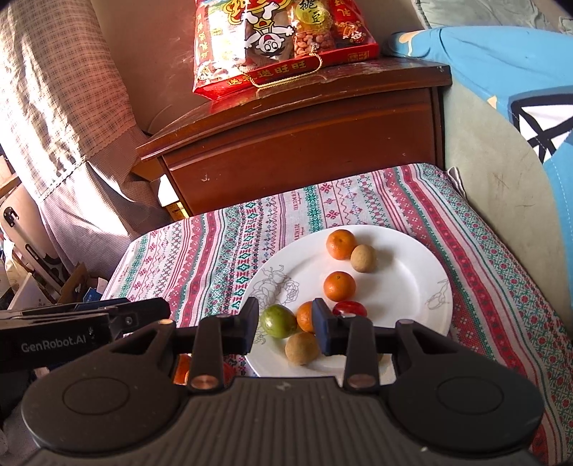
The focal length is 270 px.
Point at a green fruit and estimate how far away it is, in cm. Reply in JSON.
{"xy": [277, 321], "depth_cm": 22.2}
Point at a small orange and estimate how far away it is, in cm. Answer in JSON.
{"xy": [339, 287], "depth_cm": 23.7}
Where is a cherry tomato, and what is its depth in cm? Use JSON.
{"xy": [345, 308], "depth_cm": 22.1}
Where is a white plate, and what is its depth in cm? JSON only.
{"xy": [408, 285], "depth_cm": 23.3}
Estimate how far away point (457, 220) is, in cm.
26.7
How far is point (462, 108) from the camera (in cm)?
25.7
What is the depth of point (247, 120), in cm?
33.8
